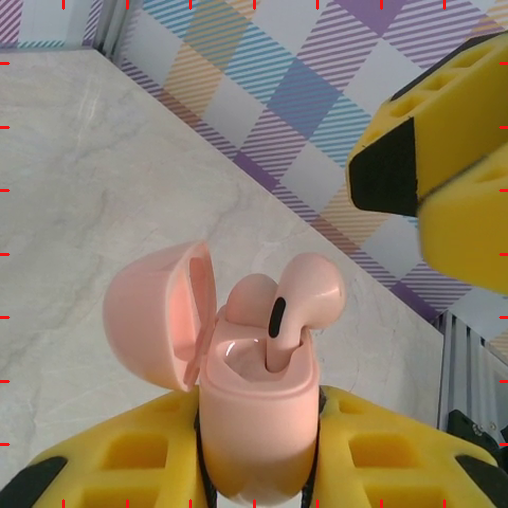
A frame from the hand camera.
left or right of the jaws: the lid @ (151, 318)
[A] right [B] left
[B] left
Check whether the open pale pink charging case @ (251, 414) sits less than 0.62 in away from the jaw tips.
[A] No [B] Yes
[A] No
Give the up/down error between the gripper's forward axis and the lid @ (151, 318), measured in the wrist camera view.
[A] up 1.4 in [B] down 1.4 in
[A] up 1.4 in
